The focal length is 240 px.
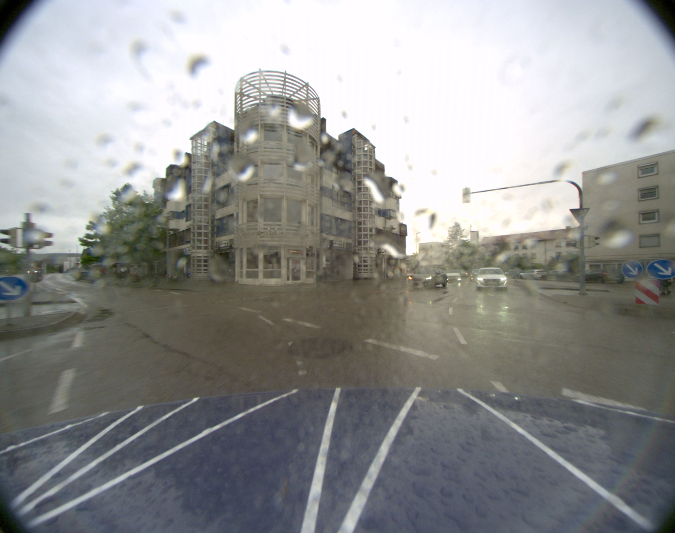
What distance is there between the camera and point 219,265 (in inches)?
1070

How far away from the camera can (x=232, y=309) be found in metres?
9.33

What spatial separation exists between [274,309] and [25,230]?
25.7ft

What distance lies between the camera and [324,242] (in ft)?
80.8

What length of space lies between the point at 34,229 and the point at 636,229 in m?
49.7

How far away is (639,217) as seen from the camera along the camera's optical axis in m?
28.0

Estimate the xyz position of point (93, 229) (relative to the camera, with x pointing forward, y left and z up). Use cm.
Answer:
(3182, 3295, 525)

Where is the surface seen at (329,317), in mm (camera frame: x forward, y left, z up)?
(7801, 308, -1591)

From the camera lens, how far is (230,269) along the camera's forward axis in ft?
82.9

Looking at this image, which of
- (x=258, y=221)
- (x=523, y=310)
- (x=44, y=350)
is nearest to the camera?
(x=44, y=350)

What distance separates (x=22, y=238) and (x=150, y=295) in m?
7.59

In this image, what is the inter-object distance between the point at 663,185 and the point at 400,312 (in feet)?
133

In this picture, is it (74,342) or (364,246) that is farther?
(364,246)

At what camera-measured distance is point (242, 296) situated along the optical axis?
44.3 ft

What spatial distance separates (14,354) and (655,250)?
4828 cm

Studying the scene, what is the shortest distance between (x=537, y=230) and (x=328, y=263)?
6992 cm

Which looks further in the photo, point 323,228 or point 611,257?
point 611,257

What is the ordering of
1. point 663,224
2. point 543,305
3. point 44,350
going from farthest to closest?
point 663,224 → point 543,305 → point 44,350

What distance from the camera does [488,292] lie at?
12.6 m

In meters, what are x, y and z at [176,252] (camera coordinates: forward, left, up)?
(35.54, 24.31, 2.55)

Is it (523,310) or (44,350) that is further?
(523,310)

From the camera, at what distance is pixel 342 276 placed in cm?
2766

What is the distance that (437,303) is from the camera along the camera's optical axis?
990 centimetres
